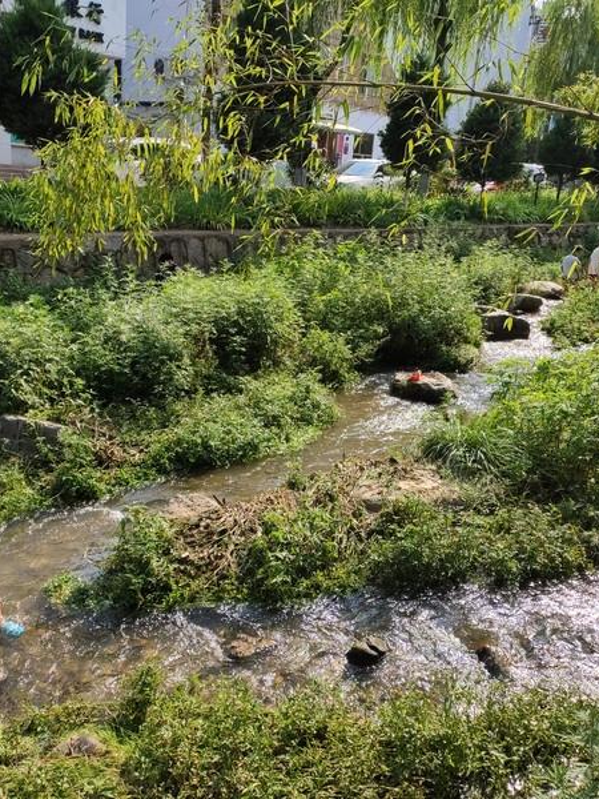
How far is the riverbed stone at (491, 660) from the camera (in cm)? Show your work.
Edges: (478, 646), (505, 679)
Actual size ≈ 28.5 cm
Apparent size = sqrt((505 - 478)^2 + (679 - 646)^2) = 43 px
Focal length ≈ 750 px
Depth = focal length * actual size / apparent size = 750 * 28.5 / 43 = 497.1 cm
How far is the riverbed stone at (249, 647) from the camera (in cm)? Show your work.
Edges: (224, 655), (271, 638)
Actual size ≈ 34.6 cm
Apparent size = sqrt((271 - 224)^2 + (655 - 638)^2) = 50 px
Depth = focal length * actual size / apparent size = 750 * 34.6 / 50 = 519.0 cm
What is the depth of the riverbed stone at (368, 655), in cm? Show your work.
Edges: (345, 653), (387, 653)
Actual size ≈ 28.0 cm
Apparent size = 387 - 345 = 42 px
Depth = focal length * actual size / apparent size = 750 * 28.0 / 42 = 500.0 cm
